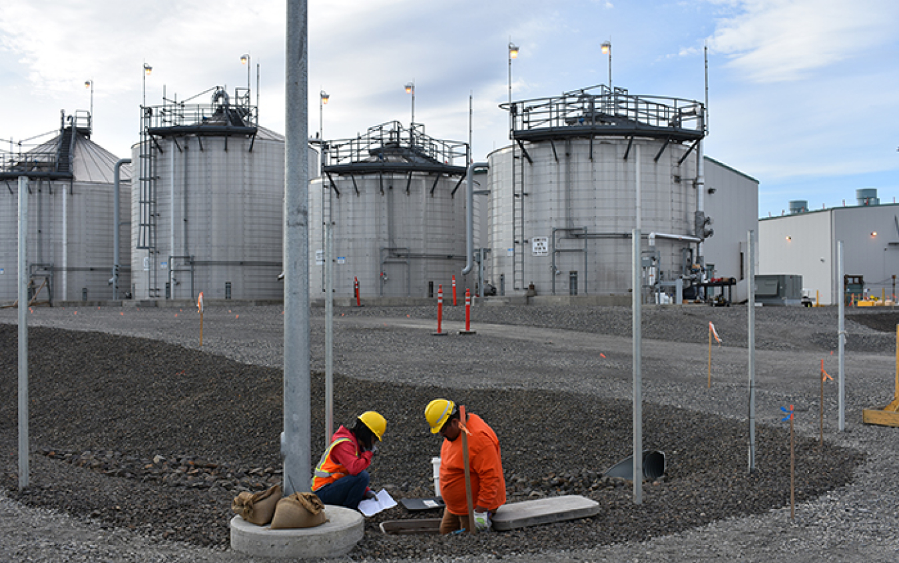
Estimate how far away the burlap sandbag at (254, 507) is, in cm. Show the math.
Endpoints: (233, 499), (280, 499)
Actual size ≈ 33.6 cm
Apparent size = 280 − 233 = 47 px
Focal length ≈ 750 px
Distance from the camera = focal length × actual size / apparent size = 750 × 33.6 / 47 = 536.2 cm
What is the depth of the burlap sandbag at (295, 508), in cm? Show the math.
Endpoints: (271, 521), (327, 519)
Actual size ≈ 39.3 cm
Apparent size = √((327 − 271)² + (521 − 519)²) = 56 px
Distance from the camera = focal length × actual size / apparent size = 750 × 39.3 / 56 = 526.3 cm
